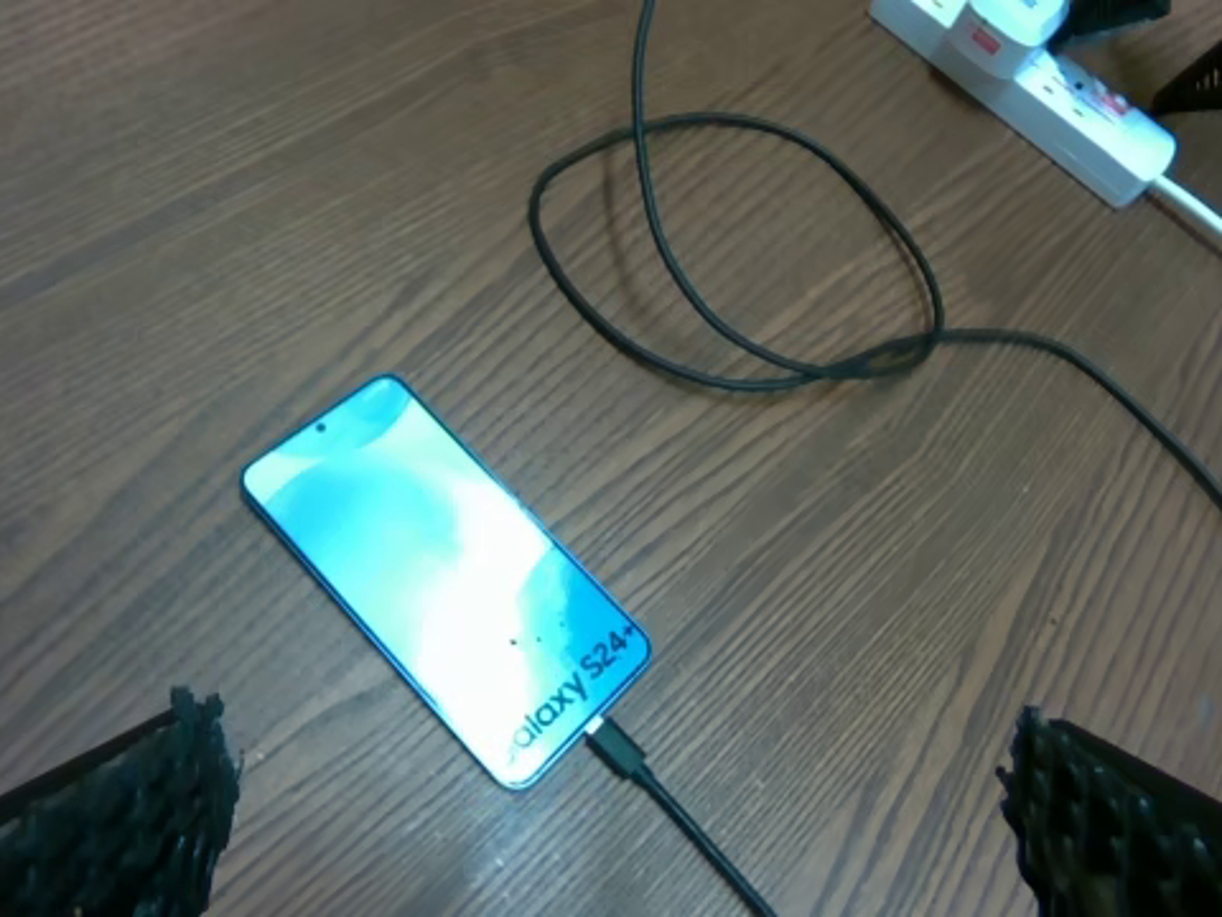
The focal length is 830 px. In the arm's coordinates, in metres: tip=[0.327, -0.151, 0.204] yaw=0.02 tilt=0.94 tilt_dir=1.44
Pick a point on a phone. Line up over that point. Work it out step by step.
Phone: at (464, 589)
Spot straight below the gripper: (496, 831)
Offset right in the image ≈ -0.018 m
Offset up in the image ≈ 0.082 m
Image right, in the arm's axes = (cos(yaw), sin(yaw)) = (cos(0.02), sin(0.02)) = (1.000, 0.020)
Image up, in the arm's axes = (-sin(yaw), cos(yaw)) = (-0.020, 1.000)
Move = offset right × image right + offset up × image up = -0.018 × (1.000, 0.020) + 0.082 × (-0.020, 1.000) = (-0.020, 0.082) m
Goal = tip + move = (0.327, -0.151) + (-0.020, 0.082) = (0.307, -0.069) m
Length of the move = √((-0.020)² + 0.082²) = 0.084 m
Already lined up (within 0.02 m)? 0.084 ≥ 0.02, so no
